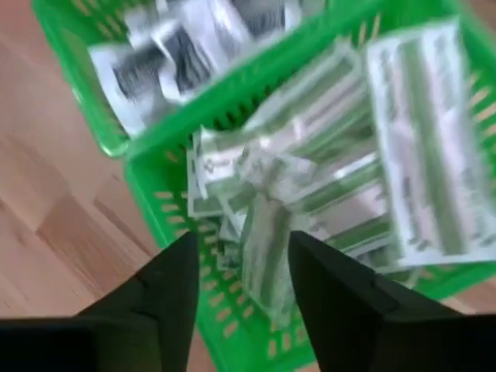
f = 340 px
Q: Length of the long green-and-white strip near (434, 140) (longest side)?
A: Estimated 90 mm.
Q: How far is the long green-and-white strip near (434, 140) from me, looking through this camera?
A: Estimated at 123 mm.
